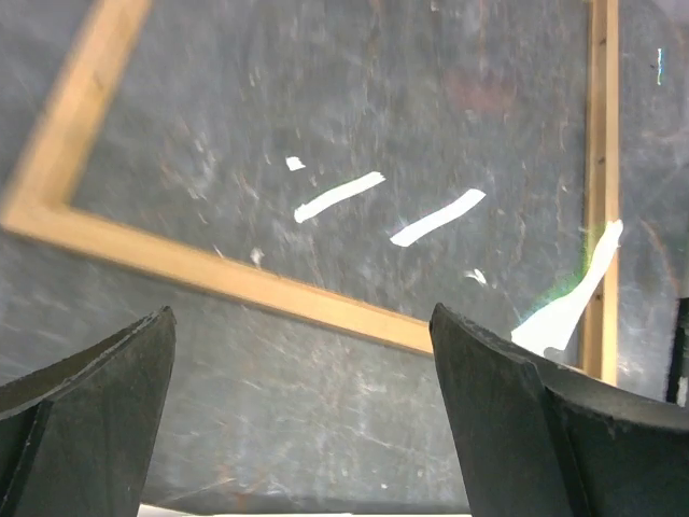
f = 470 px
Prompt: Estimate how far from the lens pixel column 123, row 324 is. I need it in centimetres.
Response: 23.4 cm.

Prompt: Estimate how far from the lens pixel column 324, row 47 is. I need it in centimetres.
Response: 33.1 cm.

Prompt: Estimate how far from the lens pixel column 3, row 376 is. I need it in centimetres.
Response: 20.6 cm.

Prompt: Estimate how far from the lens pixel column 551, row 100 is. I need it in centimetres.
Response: 42.8 cm.

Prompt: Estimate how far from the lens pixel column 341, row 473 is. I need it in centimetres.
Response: 26.8 cm.

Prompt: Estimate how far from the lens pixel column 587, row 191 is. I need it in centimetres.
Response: 41.5 cm.

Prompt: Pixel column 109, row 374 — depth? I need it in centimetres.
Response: 9.5 cm.

